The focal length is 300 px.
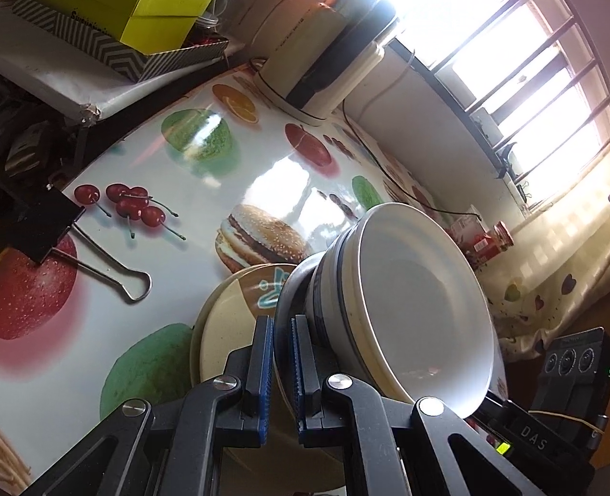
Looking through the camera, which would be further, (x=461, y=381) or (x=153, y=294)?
(x=153, y=294)

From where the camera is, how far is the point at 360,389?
7.5 centimetres

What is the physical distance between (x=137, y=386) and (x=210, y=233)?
12.2 cm

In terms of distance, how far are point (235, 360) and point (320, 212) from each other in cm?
24.9

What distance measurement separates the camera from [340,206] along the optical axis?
0.361 metres

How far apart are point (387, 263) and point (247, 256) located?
4.41 inches

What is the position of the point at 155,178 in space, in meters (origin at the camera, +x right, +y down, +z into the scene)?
(-0.114, -0.054, 0.201)

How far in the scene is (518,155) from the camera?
0.696 metres

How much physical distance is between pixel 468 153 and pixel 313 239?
0.624 meters

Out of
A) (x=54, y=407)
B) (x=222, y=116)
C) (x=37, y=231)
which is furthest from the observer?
(x=222, y=116)

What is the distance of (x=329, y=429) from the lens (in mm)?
64

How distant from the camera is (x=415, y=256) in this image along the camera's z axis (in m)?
0.160

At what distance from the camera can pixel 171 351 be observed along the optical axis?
5.83 inches

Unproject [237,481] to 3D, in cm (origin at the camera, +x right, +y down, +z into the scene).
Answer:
(-3.5, 13.3, 12.6)

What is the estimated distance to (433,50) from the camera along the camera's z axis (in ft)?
1.727

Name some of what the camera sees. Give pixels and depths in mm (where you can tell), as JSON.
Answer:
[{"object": "fruit-print table", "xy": [167, 177], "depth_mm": 210}, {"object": "grey metal dish", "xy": [290, 283]}, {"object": "cream kettle", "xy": [330, 52], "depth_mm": 306}, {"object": "black binder clip", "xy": [57, 230], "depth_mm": 130}]

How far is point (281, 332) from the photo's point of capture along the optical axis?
0.399 feet

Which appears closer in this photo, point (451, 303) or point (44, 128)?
point (451, 303)
